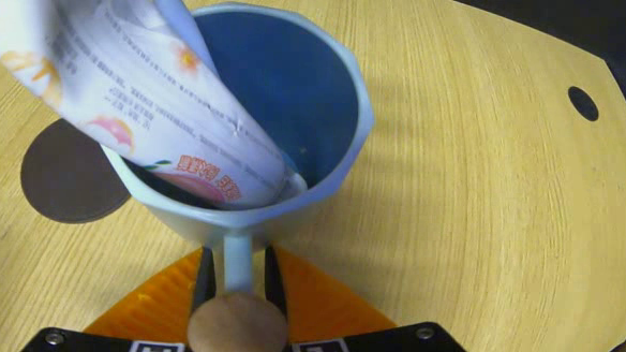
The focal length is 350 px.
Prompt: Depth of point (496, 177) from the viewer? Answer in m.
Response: It's about 0.239 m away.

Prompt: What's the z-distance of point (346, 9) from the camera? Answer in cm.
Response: It's about 28.6 cm away.

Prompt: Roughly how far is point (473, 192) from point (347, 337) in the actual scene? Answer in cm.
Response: Around 18.6 cm.

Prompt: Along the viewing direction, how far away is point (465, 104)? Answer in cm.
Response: Maybe 26.2 cm.

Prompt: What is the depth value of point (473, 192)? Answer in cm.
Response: Somewhere near 23.2 cm.

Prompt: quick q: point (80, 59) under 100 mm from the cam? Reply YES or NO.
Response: YES.

